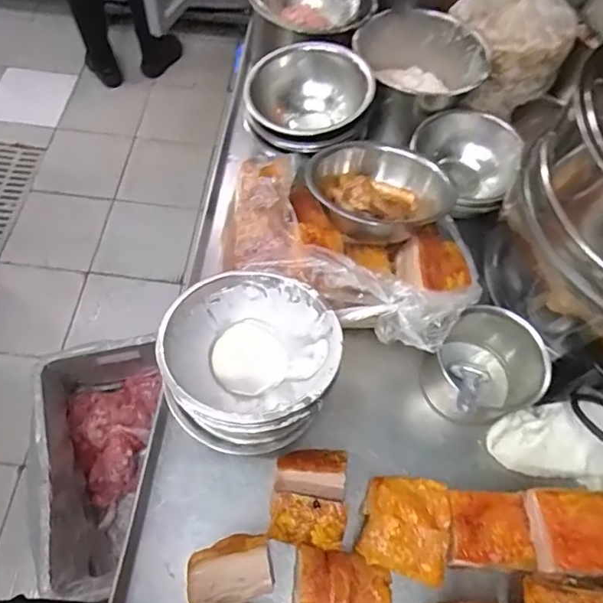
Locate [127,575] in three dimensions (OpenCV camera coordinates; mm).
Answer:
(-176, 277, 516)

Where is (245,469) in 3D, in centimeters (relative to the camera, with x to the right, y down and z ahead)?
(-6.3, 18.6, 57.4)

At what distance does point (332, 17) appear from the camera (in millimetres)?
840

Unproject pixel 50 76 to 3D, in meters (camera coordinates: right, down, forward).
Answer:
(-1.063, -0.953, 2.135)

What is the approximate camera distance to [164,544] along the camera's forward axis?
53.0 centimetres

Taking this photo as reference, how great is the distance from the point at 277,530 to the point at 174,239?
126.6 cm

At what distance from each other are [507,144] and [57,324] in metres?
1.366

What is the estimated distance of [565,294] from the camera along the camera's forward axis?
1.853ft

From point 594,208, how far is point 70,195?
5.512 feet

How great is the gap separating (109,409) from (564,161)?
44.31 inches

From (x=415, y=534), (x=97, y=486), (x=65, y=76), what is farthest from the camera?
(x=65, y=76)

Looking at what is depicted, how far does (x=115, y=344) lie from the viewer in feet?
3.951

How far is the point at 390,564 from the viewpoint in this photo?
0.506 metres

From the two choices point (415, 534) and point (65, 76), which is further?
point (65, 76)

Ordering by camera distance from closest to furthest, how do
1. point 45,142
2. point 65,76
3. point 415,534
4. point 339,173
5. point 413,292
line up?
point 415,534
point 413,292
point 339,173
point 45,142
point 65,76

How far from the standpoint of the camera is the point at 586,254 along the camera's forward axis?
54.2cm

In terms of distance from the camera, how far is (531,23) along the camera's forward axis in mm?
830

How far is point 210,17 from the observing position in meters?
2.159

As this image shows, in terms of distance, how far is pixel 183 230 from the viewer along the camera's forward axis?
165.4 centimetres

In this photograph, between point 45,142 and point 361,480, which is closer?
point 361,480

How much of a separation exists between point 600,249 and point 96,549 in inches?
47.58

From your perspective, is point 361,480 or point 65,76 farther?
point 65,76

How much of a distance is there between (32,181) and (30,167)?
3.48 inches
